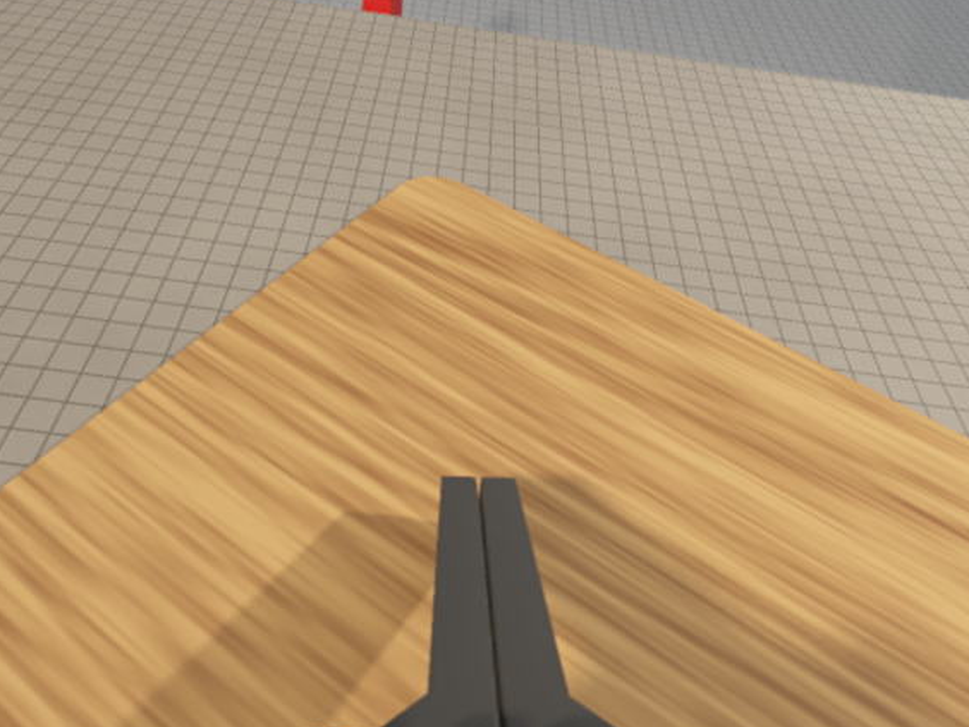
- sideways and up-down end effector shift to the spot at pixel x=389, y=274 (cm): left: 2.1; up: 2.6
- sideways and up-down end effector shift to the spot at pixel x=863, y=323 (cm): right: 11.1; up: 1.1
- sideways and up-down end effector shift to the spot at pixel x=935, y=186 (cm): right: 16.7; up: 3.7
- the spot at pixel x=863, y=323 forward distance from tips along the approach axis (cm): 7.0
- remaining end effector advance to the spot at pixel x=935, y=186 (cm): 13.7
